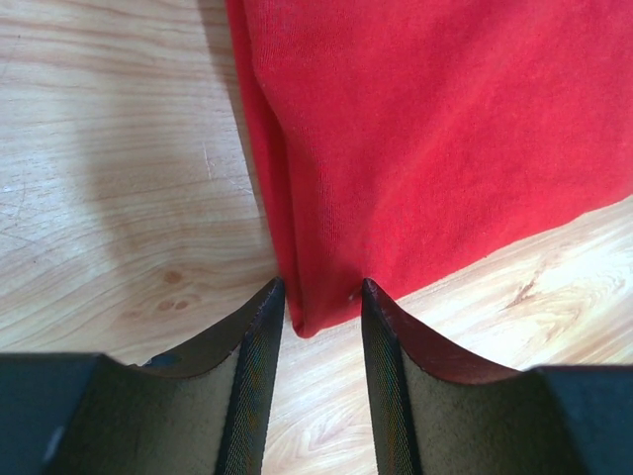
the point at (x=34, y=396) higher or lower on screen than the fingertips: Lower
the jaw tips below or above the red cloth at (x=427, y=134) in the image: Below
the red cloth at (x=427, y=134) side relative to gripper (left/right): Right
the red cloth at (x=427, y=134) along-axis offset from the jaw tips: 4cm
